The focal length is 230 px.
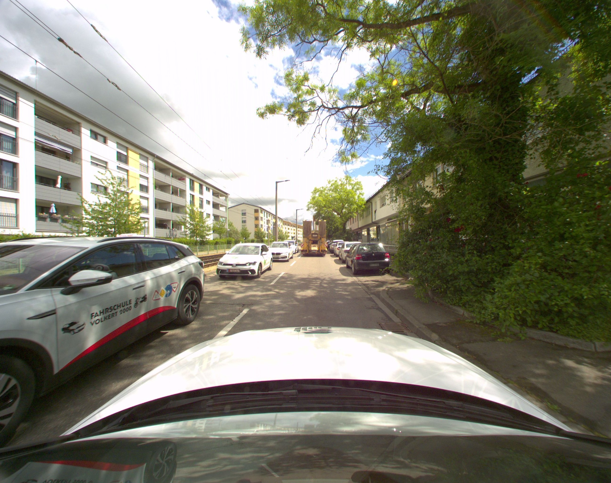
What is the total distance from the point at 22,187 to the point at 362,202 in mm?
32049

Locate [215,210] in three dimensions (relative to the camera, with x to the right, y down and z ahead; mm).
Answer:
(-21172, -6667, 51231)

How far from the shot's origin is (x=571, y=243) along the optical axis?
337 cm

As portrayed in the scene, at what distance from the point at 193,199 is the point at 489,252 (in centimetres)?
4602

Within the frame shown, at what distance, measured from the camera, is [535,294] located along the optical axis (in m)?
3.18

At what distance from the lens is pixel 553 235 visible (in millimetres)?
3508

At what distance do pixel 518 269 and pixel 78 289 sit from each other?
5682 mm

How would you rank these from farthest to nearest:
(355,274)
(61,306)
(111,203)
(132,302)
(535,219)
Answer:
(111,203) > (355,274) > (535,219) > (132,302) > (61,306)

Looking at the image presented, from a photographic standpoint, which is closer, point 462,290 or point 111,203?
point 462,290

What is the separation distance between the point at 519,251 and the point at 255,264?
7.83m

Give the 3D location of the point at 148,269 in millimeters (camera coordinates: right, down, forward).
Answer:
(-2336, 425, 3315)

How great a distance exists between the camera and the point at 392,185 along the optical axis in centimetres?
553

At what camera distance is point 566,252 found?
10.9 feet

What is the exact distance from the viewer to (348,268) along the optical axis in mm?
13128

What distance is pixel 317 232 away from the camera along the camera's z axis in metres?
32.9

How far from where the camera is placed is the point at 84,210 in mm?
18746

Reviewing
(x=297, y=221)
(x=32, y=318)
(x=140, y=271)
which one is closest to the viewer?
(x=32, y=318)

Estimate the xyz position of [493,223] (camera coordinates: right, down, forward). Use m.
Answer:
(3.80, -0.35, 4.73)

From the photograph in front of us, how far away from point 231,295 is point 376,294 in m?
4.14

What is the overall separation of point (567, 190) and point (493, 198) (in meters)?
0.97

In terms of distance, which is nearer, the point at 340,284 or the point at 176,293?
the point at 176,293

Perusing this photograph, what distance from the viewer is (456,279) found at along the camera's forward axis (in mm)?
4629

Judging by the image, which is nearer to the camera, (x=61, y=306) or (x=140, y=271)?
(x=61, y=306)
